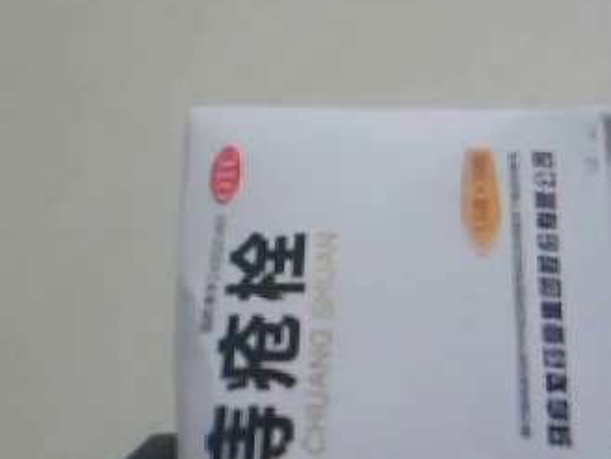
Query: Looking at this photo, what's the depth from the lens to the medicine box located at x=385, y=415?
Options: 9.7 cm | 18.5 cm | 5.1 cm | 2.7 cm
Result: 9.7 cm
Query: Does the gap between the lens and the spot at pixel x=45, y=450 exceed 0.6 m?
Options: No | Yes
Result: No
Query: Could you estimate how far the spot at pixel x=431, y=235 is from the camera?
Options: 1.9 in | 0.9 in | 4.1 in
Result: 4.1 in
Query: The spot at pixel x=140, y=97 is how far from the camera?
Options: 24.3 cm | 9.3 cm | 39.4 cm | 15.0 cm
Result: 39.4 cm
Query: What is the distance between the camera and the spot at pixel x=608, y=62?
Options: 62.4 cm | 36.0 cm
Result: 36.0 cm
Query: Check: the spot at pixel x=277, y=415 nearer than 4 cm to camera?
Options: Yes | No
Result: No
